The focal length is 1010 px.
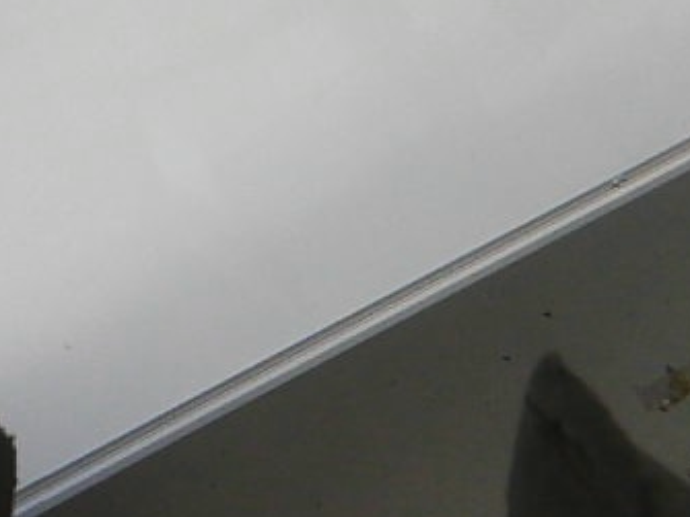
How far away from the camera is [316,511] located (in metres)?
1.10

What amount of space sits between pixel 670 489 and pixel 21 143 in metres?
0.29

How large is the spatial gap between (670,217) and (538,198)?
0.78 m

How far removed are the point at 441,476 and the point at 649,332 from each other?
0.28 m

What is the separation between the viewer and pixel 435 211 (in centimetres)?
43.5

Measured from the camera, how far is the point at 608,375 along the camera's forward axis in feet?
3.71

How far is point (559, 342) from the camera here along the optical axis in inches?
45.02

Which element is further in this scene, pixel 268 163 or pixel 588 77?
pixel 588 77

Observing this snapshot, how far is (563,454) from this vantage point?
105 mm

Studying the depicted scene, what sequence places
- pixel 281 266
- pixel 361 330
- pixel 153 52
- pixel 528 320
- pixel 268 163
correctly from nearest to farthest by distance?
pixel 153 52, pixel 268 163, pixel 281 266, pixel 361 330, pixel 528 320

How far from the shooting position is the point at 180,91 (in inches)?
13.82

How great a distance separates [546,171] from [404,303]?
0.277 feet

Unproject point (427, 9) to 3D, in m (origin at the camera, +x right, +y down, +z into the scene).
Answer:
(0.030, -0.092, 0.373)

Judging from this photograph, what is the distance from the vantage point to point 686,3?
42.3 cm

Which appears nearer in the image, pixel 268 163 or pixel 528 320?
pixel 268 163

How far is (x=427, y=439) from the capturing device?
1.12 meters

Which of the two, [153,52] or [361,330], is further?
[361,330]

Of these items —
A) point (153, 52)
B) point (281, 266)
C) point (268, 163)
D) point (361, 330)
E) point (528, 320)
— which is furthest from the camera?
point (528, 320)

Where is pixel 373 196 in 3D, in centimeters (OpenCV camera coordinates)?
(1.2, -2.5, 41.6)

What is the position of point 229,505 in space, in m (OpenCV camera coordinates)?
(-0.126, 0.269, 1.101)

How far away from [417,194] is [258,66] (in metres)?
0.10

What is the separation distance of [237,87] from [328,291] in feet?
0.37

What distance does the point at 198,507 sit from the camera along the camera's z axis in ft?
3.61
